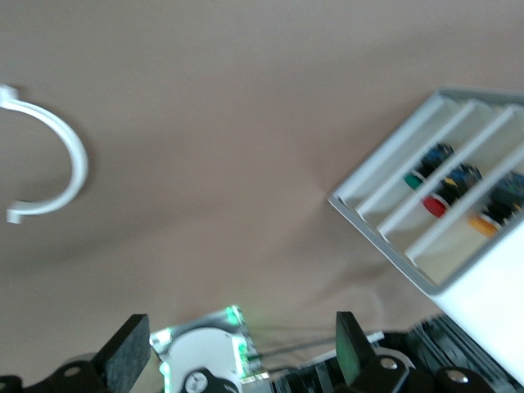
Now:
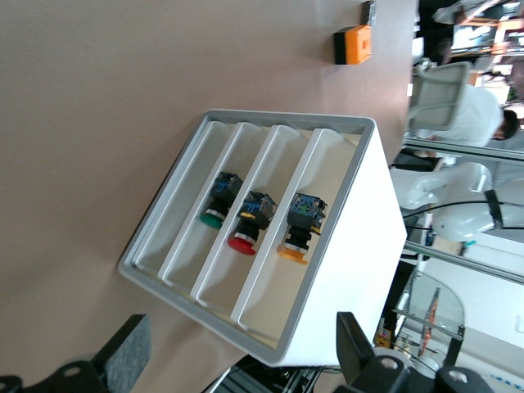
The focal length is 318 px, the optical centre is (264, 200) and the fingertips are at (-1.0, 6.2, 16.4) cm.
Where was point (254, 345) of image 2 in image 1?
[419, 280]
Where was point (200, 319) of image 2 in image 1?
[381, 250]
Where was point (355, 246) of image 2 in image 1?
out of view
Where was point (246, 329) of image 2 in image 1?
[417, 267]
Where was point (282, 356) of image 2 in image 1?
[439, 293]
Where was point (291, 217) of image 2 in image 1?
[496, 193]
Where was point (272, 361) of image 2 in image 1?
[429, 293]
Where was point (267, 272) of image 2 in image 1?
[452, 235]
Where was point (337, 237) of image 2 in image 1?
out of view
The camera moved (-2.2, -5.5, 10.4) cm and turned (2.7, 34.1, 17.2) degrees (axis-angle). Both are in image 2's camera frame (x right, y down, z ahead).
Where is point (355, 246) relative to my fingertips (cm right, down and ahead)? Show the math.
Match in image 1: out of view, so can't triangulate
Estimated depth ≈ 38.7 cm
Right of the camera = (x − centre x) × depth / focal length = (355 − 264) × 38.7 / 318 = 11.1 cm
Down from the camera = (y − centre y) × depth / focal length = (246 − 200) × 38.7 / 318 = 5.6 cm
From the fingertips = (right, down, depth) − fingertips = (11.1, 5.6, 38.7) − (-1.0, 6.2, 16.4) = (12.1, -0.6, 22.3) cm
Is that point where the fingertips would close? no
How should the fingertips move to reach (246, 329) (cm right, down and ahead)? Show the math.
Match in image 1: (417, 267)
Lens distortion: small
Without the rotation = (417, 267) rotated by (-2.7, -34.1, -17.2) degrees = (234, 259)
Disparity in y = 259 − 329 = -70 px
Pixels from centre = 259 − 200 = 59 px
Depth = (focal length × move down − pixels from centre × move ahead) / disparity = (318 × (-5.5) − 59 × 10.4) / (-70) = (-1749 − 613.6) / (-70) = -2362.6 / (-70) = 33.8 cm
Right of the camera = (x − centre x) × depth / focal length = (246 − 264) × 33.8 / 318 = -1.9 cm
Down from the camera = (y − centre y) × depth / focal length = (329 − 200) × 33.8 / 318 = 13.7 cm
From the fingertips = (right, down, depth) − fingertips = (-1.9, 13.7, 33.8) − (-1.0, 6.2, 16.4) = (-0.9, 7.5, 17.4) cm
Is that point where the fingertips would close? no
